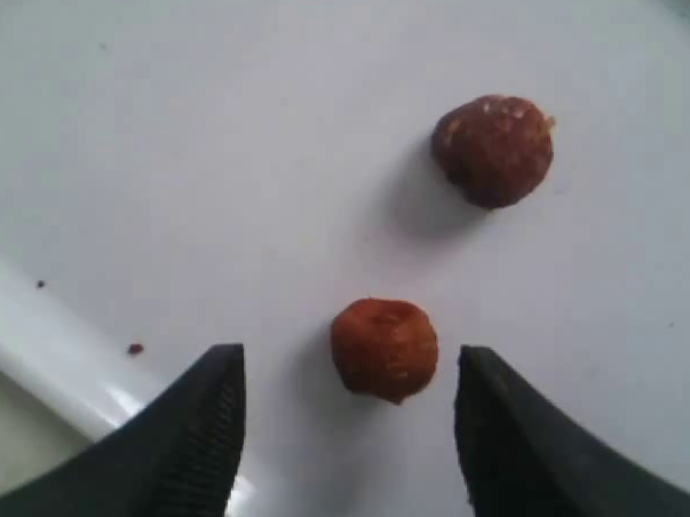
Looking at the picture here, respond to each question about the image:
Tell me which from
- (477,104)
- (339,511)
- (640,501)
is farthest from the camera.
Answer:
(339,511)

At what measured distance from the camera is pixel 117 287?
0.153m

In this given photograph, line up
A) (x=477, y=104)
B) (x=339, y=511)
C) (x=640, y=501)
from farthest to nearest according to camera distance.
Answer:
(x=339, y=511), (x=477, y=104), (x=640, y=501)

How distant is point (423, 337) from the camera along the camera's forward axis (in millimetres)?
134

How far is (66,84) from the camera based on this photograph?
14.7cm

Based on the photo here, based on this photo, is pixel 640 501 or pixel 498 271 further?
pixel 498 271

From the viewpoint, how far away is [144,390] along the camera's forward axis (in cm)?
15.4

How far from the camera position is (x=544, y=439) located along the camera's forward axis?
0.082 metres

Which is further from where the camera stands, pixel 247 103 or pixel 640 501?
pixel 247 103

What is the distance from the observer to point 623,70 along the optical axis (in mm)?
144

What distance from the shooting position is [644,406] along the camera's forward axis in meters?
0.154

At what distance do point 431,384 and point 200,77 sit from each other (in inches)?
4.04

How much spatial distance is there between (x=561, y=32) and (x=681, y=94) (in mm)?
35

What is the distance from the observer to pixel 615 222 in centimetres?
14.9

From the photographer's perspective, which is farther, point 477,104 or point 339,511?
point 339,511

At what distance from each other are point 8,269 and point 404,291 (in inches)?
4.14

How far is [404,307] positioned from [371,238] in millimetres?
21

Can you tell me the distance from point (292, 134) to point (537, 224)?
6.9cm

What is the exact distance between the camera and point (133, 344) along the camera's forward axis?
0.154 metres

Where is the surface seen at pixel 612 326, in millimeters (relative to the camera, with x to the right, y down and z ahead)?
(71, 18, 152)

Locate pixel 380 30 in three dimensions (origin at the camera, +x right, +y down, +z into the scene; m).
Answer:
(0.009, -0.059, 0.144)

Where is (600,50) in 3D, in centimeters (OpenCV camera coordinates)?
(6.6, -5.3, 14.4)
